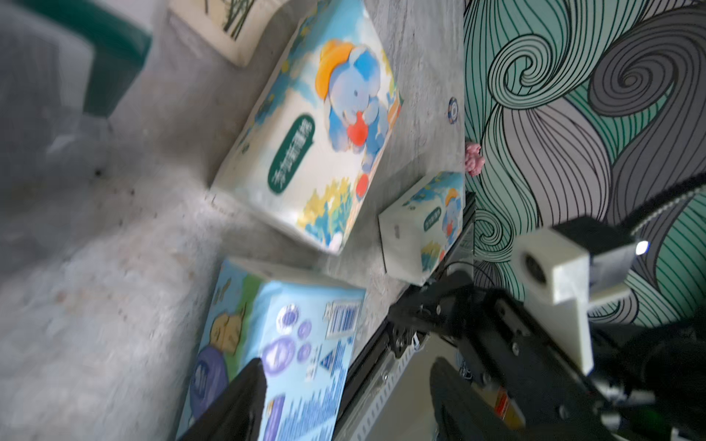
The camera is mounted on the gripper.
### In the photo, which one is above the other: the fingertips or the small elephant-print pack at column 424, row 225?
the small elephant-print pack at column 424, row 225

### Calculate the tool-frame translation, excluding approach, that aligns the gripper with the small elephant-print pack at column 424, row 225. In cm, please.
right by 8.3, down by 3.5

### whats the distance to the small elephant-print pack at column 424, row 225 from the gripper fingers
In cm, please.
20.0

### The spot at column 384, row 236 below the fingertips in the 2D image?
no

